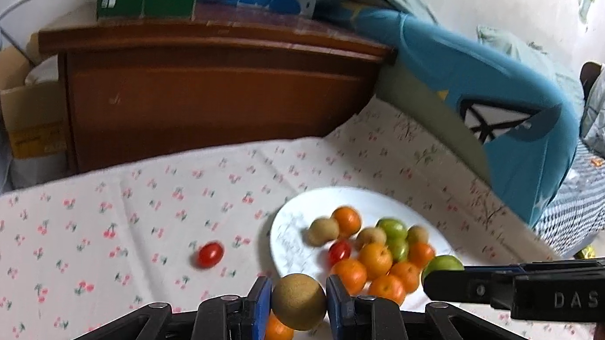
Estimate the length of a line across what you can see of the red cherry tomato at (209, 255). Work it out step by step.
Real size: about 2.7 cm
Edge pixels: (197, 264), (222, 246)
Apparent size = sqrt((222 - 197)^2 + (264 - 246)^2) = 31 px
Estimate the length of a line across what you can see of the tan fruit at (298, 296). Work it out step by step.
Real size: about 2.6 cm
Edge pixels: (298, 274), (298, 330)
Apparent size = 330 - 274 = 56 px
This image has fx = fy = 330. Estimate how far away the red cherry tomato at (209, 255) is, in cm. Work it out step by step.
Distance = focal length * real size / apparent size = 330 * 2.7 / 31 = 28.7 cm
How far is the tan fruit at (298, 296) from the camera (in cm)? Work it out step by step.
Distance = focal length * real size / apparent size = 330 * 2.6 / 56 = 15.3 cm
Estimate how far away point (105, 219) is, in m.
0.283
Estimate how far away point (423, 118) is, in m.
0.439
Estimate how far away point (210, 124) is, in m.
0.428
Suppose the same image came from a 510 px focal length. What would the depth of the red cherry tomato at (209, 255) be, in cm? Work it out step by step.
Distance = focal length * real size / apparent size = 510 * 2.7 / 31 = 44.4 cm
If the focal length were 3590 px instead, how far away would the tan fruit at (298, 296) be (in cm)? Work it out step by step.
Distance = focal length * real size / apparent size = 3590 * 2.6 / 56 = 166.7 cm
